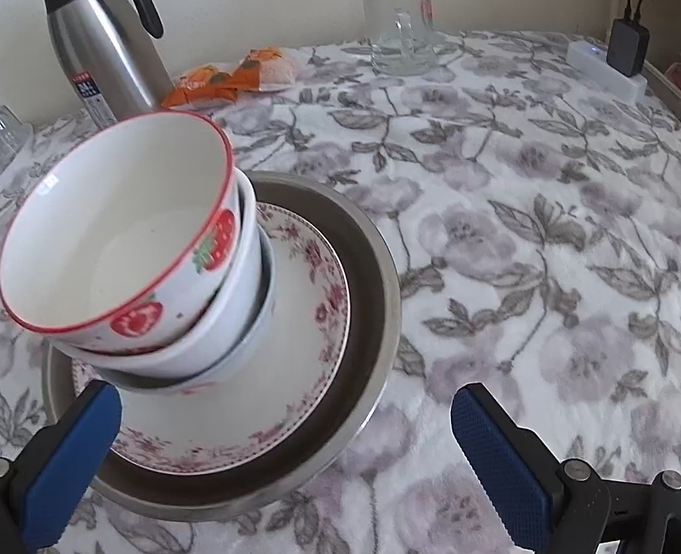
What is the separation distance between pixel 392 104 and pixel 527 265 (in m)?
0.228

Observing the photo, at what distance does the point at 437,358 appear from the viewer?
0.795 feet

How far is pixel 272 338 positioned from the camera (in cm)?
23.8

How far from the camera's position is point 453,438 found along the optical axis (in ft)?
0.695

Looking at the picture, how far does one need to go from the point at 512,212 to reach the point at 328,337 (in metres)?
0.186

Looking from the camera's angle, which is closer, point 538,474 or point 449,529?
point 538,474

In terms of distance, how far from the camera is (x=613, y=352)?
221mm

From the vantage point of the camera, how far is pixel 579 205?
287mm

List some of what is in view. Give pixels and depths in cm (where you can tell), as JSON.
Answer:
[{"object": "floral-rimmed plate", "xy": [308, 328], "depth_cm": 22.9}, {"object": "steel basin", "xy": [372, 302], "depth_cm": 20.6}, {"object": "glass mug", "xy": [398, 23]}, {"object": "strawberry-patterned bowl", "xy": [120, 224], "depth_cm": 18.8}, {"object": "floral tablecloth", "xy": [567, 224], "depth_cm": 27.9}]

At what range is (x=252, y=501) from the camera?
0.153 metres

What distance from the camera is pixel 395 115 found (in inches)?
14.83

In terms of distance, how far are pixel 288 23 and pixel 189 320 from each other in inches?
21.75

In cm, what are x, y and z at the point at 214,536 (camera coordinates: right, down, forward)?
(-6.8, 15.6, 19.2)

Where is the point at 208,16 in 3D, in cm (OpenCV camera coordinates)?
(-18.7, -40.0, 49.0)

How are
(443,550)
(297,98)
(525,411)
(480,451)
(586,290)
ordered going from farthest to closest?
(297,98)
(586,290)
(525,411)
(443,550)
(480,451)

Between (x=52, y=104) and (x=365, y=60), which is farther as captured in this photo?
(x=52, y=104)

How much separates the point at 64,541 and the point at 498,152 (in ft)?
1.537

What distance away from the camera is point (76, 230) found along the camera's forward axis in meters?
0.168
